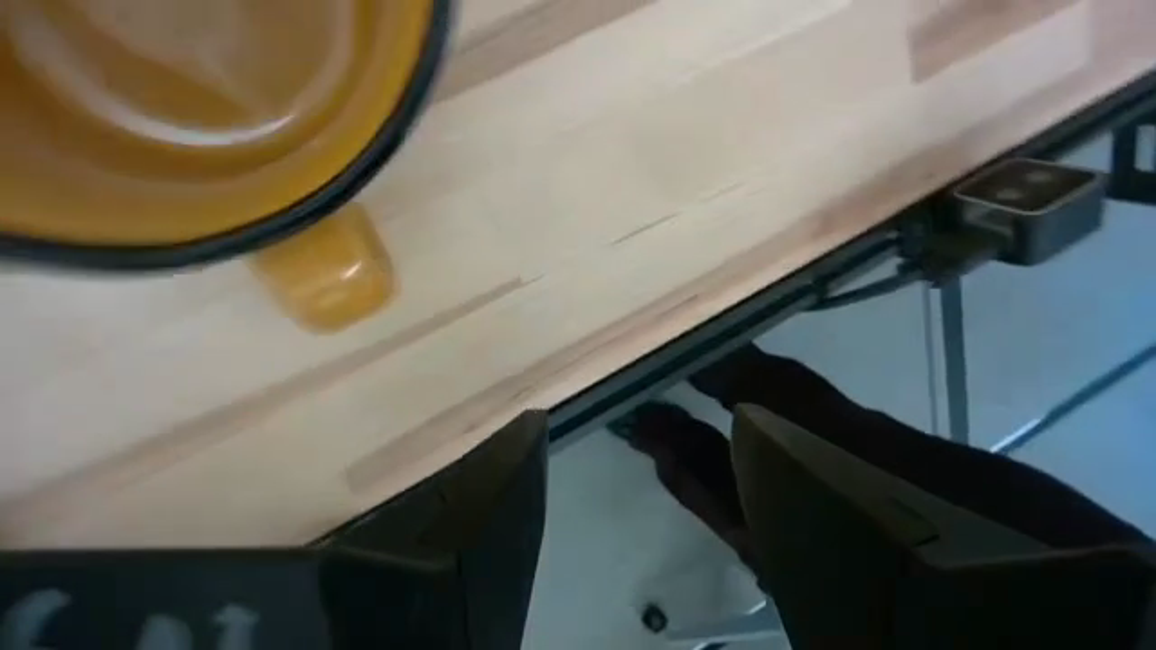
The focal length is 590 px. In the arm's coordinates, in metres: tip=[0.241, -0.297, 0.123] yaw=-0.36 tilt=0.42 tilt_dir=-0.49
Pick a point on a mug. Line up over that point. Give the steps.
Mug: at (199, 100)
Where the gripper would land: (472, 260)
Error right in the image: about -0.076 m
Error up in the image: about 0.058 m
Image right, in the arm's axes = (cos(yaw), sin(yaw)) = (cos(-0.36), sin(-0.36)) = (0.936, -0.352)
Image up, in the arm's axes = (-sin(yaw), cos(yaw)) = (0.352, 0.936)
Move = error right * image right + error up * image up = -0.076 * (0.936, -0.352) + 0.058 * (0.352, 0.936) = (-0.051, 0.081) m
Goal = tip + move = (0.241, -0.297) + (-0.051, 0.081) = (0.190, -0.216) m
Length of the move = sqrt((-0.051)^2 + 0.081^2) = 0.096 m
Lined up before the move (within 0.02 m)? 0.096 >= 0.02, so no
